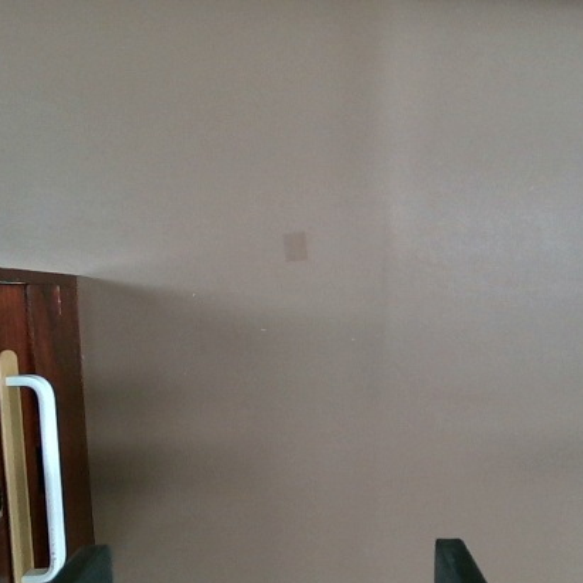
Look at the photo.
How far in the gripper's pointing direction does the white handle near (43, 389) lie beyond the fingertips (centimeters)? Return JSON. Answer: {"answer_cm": 26.5}
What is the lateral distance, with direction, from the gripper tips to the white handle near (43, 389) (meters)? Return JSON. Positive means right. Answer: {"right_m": -0.195}
